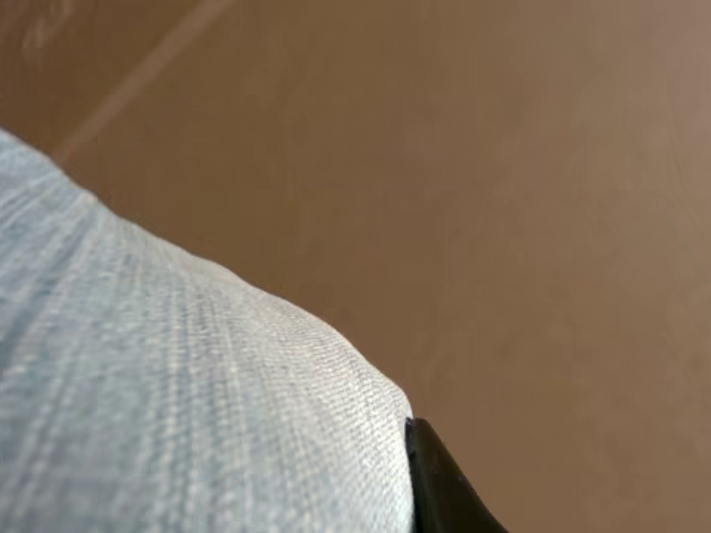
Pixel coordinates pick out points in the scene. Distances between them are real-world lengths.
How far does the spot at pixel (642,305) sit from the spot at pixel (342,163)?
Approx. 15.4 cm.
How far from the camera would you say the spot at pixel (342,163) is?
Approx. 22.8 cm.
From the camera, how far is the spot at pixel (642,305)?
Approx. 21.4 cm.
